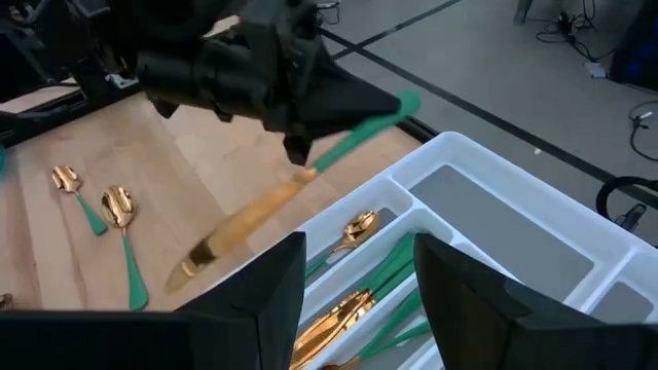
Compared with the jaws, the white divided plastic tray at (622, 256) is off to the right.
Seen from the wrist camera, the white divided plastic tray at (622, 256) sits off the gripper axis vertically, at 5 in down.
To be level with the white divided plastic tray at (622, 256), the gripper must still advance 8 in.
